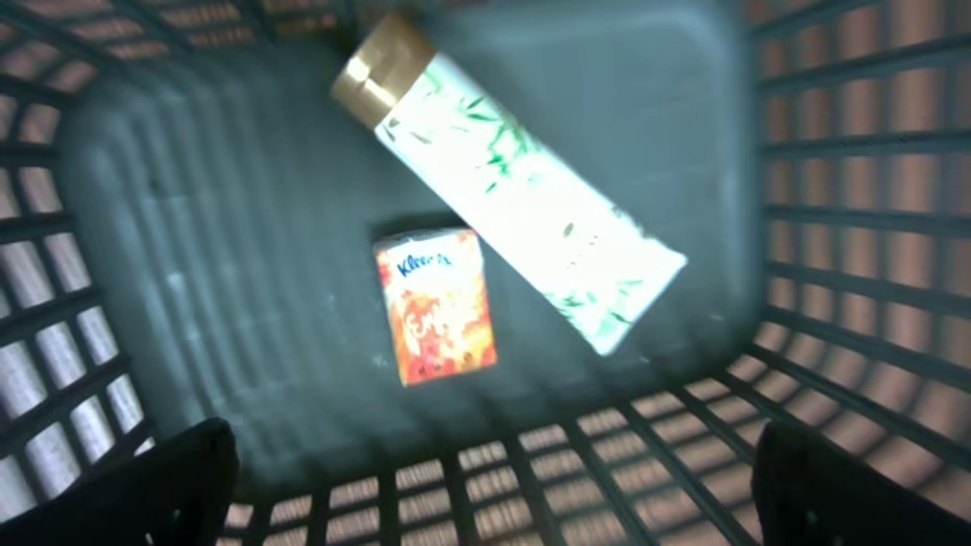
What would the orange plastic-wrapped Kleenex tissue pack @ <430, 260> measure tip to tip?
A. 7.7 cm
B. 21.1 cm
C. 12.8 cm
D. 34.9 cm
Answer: A. 7.7 cm
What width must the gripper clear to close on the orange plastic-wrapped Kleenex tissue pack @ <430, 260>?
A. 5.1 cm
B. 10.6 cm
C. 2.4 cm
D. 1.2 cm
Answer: A. 5.1 cm
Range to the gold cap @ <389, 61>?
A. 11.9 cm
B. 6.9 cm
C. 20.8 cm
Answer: C. 20.8 cm
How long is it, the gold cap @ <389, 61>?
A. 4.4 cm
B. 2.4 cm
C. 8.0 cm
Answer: A. 4.4 cm
